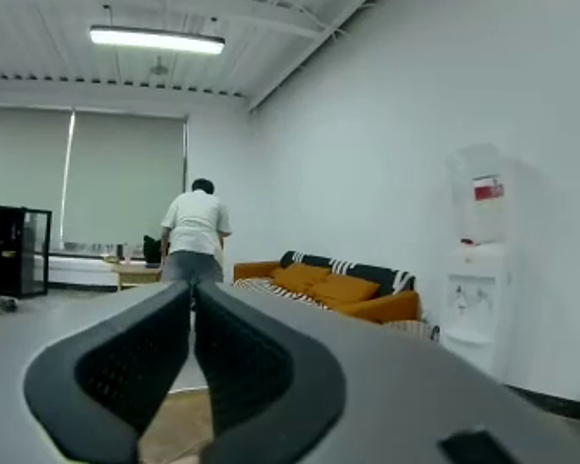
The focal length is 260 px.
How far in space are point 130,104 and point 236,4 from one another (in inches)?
85.41

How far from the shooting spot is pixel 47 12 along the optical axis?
1046mm

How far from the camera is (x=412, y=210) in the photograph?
1.75 meters

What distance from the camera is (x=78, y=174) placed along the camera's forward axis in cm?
263.9

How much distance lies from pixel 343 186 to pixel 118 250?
2829mm

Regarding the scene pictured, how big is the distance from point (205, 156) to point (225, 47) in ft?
5.08

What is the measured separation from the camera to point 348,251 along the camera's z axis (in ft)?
7.47

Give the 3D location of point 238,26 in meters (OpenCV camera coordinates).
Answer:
(-0.359, -1.871, 1.913)

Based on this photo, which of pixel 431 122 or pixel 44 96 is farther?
pixel 44 96

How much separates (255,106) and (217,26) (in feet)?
5.29

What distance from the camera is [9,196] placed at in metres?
2.15

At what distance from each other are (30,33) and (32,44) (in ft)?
0.66

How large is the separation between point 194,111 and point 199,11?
189.4 centimetres

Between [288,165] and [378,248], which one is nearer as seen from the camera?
[378,248]

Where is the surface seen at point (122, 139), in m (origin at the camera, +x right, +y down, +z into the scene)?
(-2.235, -1.195, 2.868)

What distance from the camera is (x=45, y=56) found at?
159.4cm

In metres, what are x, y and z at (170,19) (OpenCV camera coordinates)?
(-0.939, -1.853, 1.624)

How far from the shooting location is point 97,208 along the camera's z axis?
2.83 meters

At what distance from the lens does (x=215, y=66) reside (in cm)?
256.6

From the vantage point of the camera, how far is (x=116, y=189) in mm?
2925

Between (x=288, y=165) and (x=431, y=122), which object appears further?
(x=288, y=165)
